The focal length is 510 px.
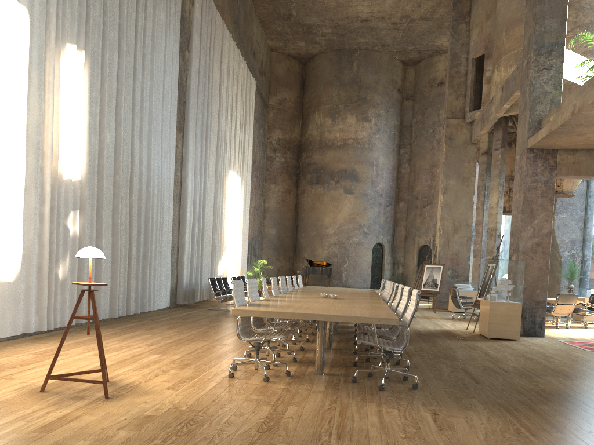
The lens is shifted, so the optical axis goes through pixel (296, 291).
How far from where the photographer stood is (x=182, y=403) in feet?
14.1

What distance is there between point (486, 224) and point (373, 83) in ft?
32.4

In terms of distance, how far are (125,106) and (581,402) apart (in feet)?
29.2

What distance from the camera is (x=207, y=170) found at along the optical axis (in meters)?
15.0

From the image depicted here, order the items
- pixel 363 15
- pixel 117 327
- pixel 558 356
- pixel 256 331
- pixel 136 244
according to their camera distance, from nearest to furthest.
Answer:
pixel 256 331 < pixel 558 356 < pixel 117 327 < pixel 136 244 < pixel 363 15

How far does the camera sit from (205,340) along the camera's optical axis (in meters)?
7.87

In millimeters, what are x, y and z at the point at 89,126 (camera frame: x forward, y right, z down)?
(8340, -3402, -2708)

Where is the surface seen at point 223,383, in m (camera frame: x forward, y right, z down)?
(5.09, -0.74, 0.92)

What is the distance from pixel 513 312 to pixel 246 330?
623cm

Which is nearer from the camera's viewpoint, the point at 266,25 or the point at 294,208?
the point at 266,25

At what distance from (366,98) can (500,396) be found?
21.4m

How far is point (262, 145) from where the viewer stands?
2363 cm

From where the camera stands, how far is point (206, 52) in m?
14.2

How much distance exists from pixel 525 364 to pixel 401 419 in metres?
3.80

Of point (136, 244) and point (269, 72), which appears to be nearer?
point (136, 244)

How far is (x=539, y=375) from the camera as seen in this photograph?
631cm

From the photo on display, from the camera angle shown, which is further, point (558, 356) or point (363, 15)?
point (363, 15)

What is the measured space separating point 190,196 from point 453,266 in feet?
30.2

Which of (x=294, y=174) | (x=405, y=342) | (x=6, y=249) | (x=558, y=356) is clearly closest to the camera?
(x=405, y=342)

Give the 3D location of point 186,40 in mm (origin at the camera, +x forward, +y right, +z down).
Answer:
(13122, -2844, -6455)

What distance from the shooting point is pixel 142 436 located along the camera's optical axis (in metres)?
3.43

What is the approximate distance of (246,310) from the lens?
4918 mm

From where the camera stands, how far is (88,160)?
836 cm
